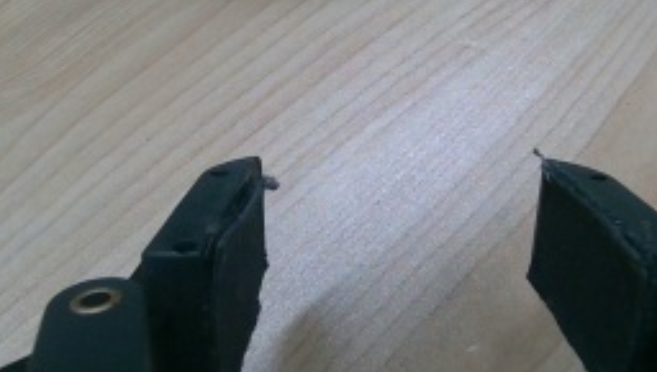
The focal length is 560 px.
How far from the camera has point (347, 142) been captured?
0.469ft

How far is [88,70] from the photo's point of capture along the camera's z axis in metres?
0.166

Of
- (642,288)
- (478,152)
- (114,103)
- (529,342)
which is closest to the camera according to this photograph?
(642,288)

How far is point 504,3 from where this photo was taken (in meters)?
0.163

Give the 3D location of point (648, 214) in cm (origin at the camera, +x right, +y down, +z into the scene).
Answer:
(4.5, 0.4, 7.7)

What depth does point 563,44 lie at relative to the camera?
0.152 m

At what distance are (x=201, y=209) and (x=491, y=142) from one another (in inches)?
3.27

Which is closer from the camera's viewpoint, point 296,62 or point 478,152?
point 478,152

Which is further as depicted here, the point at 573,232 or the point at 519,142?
the point at 519,142

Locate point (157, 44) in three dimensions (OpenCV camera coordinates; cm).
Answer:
(-5.2, -4.3, 16.9)

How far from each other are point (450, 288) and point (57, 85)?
0.411 ft

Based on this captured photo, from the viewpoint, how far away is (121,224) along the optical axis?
0.450 ft

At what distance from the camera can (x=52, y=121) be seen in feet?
0.514

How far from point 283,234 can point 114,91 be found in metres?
0.070

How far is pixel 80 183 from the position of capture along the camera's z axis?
14.5 cm

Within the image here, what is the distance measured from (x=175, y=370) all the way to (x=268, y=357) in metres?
0.044

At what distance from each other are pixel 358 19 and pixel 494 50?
0.041 m

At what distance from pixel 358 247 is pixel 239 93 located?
0.058m

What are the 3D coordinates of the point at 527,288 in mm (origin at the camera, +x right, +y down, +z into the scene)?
(43, 22, 118)

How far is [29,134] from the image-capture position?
0.510ft

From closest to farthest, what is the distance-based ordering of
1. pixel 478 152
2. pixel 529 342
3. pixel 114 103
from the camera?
pixel 529 342 < pixel 478 152 < pixel 114 103

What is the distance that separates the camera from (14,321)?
0.127m
